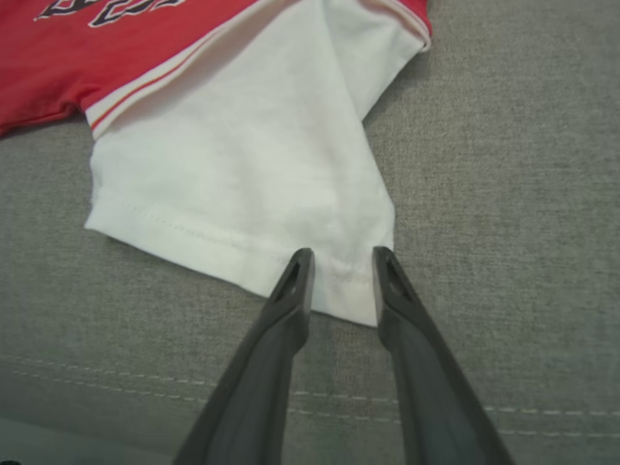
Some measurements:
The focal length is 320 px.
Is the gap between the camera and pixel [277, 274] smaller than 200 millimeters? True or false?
true
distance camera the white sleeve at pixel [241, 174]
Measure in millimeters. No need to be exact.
roughly 120 millimeters
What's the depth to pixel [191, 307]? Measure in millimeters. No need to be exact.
roughly 116 millimeters
